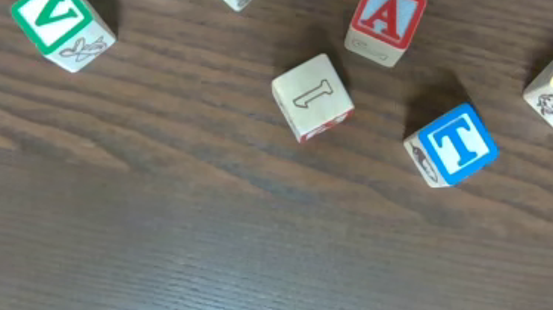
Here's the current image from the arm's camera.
Hey, how wide's the wooden cube at (311,93)?
-> 3.0 cm
From this vantage point, how far off is the block at (61,22)?
(A) 82.7 cm (B) 11.7 cm (C) 22.5 cm (D) 43.1 cm
-> (C) 22.5 cm
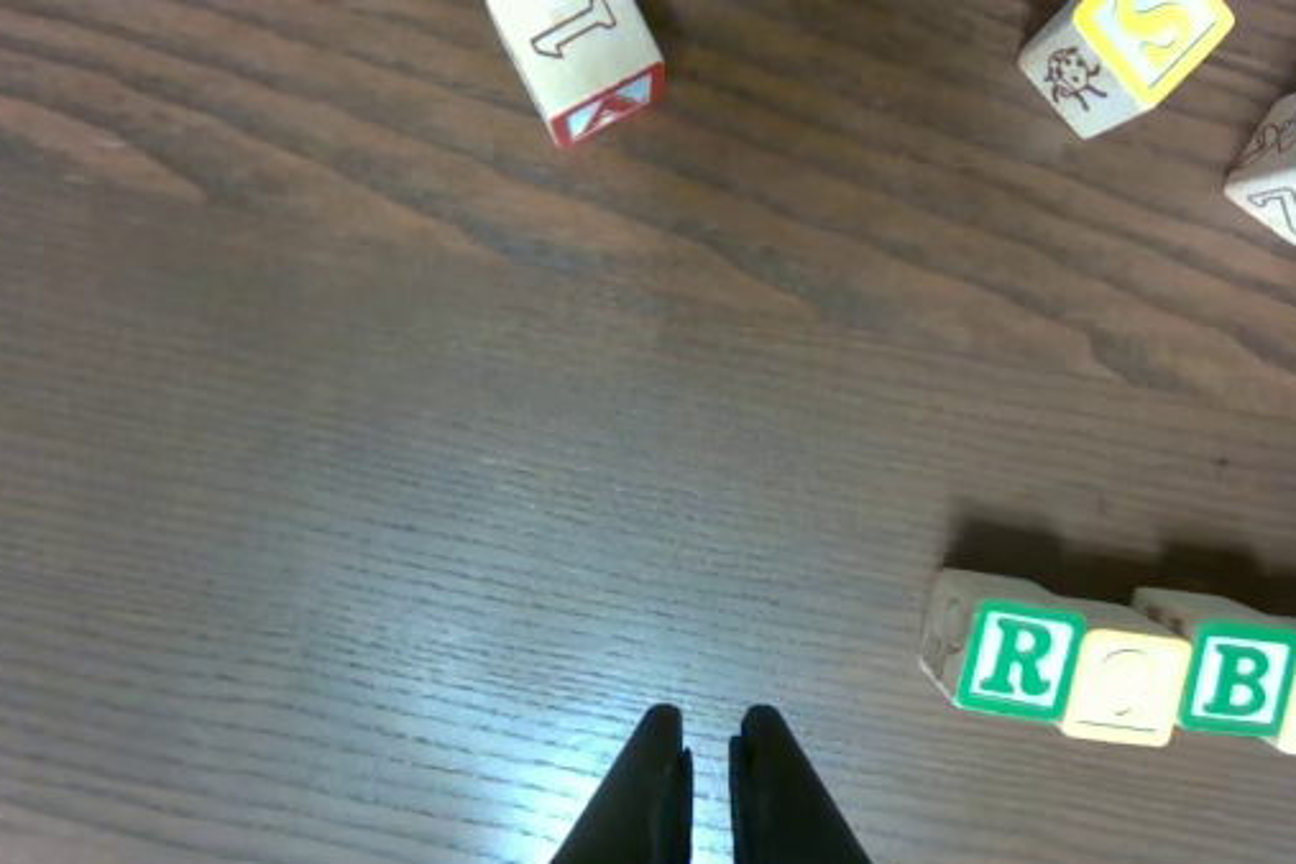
Hey, how wide's the green-lettered block at (1023,635)?
(A) 1.3 cm (B) 2.8 cm
-> (B) 2.8 cm
From this vantage point, how far off is the green-lettered block at (1023,635)?
(A) 70.9 cm (B) 20.9 cm (C) 38.5 cm
-> (B) 20.9 cm
